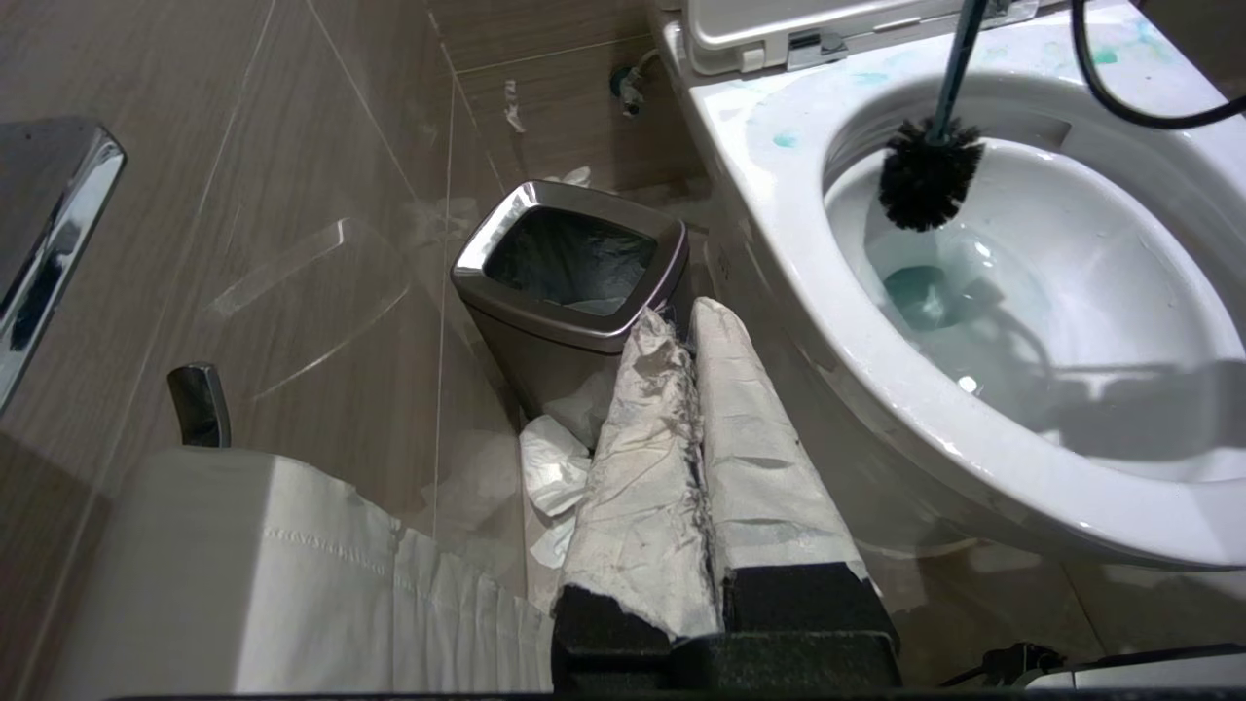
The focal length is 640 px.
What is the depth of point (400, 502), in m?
0.429
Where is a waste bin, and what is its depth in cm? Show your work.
Location: (572, 259)
Edges: (505, 375), (636, 204)
Size in the image = √((636 - 505)² + (375 - 204)²) = 215 px
Actual size ≈ 23.7 cm
Distance = focal length · actual size / size in the image = 640 · 23.7 / 215 = 70.5 cm
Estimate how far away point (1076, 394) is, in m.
0.509
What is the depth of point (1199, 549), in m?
0.322
